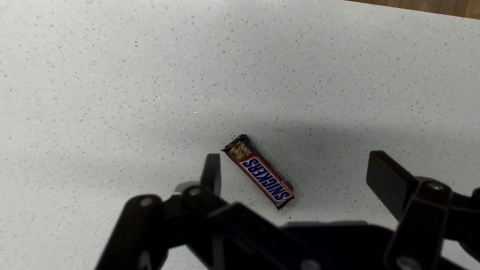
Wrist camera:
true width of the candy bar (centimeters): 3.1
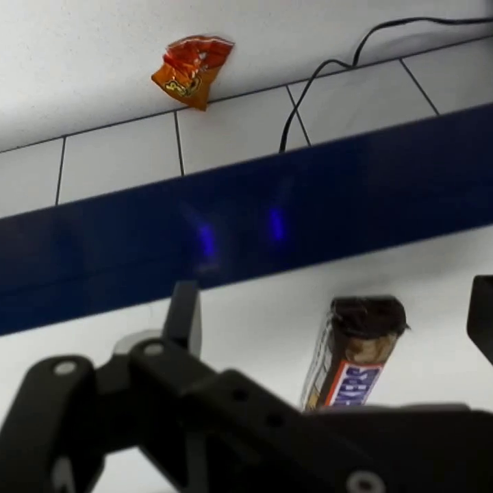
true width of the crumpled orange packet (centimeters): 9.3
